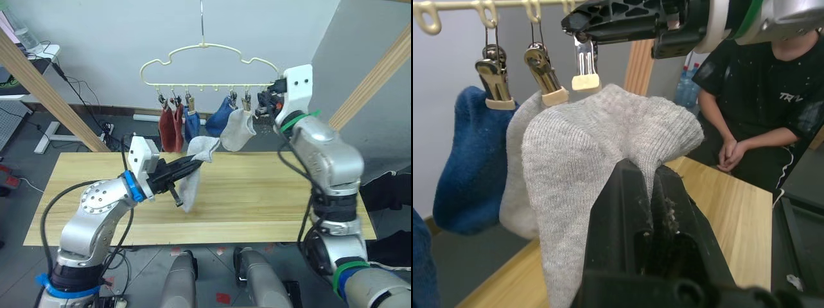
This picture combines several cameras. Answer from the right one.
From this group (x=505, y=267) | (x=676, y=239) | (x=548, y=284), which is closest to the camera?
(x=676, y=239)

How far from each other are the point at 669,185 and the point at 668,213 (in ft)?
0.040

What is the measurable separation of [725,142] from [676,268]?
3.445ft

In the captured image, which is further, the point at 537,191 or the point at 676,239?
the point at 537,191

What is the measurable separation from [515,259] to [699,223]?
324mm

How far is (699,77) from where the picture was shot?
3.540 ft

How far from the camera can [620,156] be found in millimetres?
105

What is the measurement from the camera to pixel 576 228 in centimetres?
9.8

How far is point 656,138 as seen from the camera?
0.094 metres

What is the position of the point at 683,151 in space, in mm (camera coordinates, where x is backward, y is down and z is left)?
(-98, -1, -27)

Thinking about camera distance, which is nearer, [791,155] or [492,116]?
[492,116]

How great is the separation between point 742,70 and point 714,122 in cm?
22.1

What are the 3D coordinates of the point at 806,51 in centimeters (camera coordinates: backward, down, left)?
(-83.8, -34.4, -64.4)

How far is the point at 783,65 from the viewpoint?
0.881 metres

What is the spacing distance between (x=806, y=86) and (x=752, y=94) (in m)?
0.169

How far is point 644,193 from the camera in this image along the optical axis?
7.1 centimetres

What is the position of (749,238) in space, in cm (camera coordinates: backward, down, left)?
(-40.7, 13.5, -21.7)

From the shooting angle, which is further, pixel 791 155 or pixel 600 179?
pixel 791 155

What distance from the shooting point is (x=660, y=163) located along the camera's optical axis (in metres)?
0.092

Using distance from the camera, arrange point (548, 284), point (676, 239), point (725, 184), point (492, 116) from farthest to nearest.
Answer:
point (725, 184) > point (492, 116) > point (548, 284) > point (676, 239)

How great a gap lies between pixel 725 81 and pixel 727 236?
795mm

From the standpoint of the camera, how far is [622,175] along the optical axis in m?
0.081

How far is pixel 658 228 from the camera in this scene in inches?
2.72
